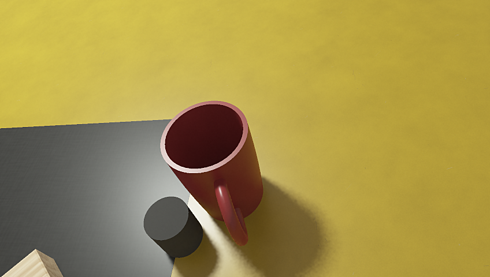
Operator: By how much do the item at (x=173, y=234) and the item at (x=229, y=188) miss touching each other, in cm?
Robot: 0.8
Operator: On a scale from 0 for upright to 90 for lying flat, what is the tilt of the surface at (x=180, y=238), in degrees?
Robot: 0
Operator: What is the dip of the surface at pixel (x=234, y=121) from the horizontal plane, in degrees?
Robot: 89
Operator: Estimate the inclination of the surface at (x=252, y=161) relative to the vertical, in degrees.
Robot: 2
